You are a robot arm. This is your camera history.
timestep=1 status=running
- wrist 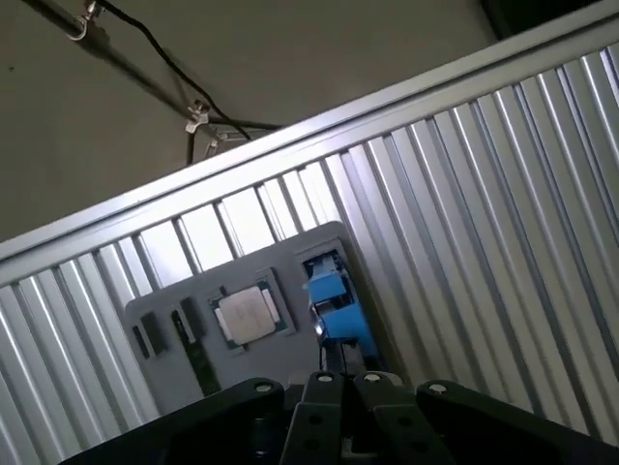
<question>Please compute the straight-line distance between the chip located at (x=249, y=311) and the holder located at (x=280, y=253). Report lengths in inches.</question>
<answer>Approx. 2.2 inches.</answer>
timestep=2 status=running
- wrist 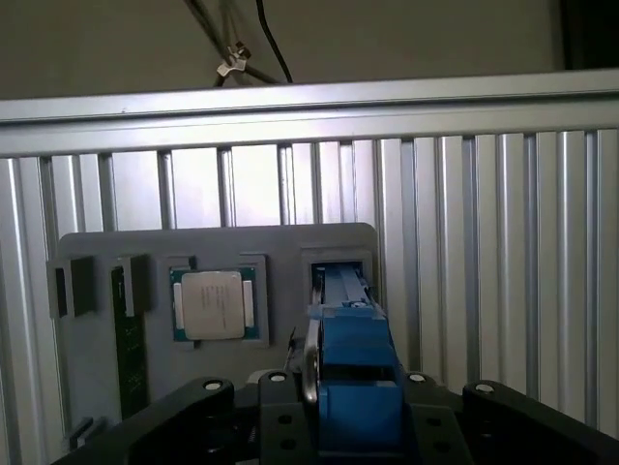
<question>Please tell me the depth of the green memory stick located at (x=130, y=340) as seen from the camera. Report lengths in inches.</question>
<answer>Approx. 9.1 inches.</answer>
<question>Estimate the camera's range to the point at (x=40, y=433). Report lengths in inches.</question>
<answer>Approx. 10.1 inches.</answer>
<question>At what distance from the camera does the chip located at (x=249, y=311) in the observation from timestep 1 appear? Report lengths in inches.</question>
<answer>Approx. 12.4 inches.</answer>
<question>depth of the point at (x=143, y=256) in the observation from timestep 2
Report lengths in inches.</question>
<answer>Approx. 9.3 inches.</answer>
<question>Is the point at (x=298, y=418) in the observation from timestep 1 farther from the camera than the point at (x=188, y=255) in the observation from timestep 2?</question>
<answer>No.</answer>
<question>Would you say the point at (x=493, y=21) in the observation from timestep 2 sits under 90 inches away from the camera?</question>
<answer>Yes.</answer>
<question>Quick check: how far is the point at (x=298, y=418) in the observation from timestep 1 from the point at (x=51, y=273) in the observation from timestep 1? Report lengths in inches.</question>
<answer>Approx. 13.4 inches.</answer>
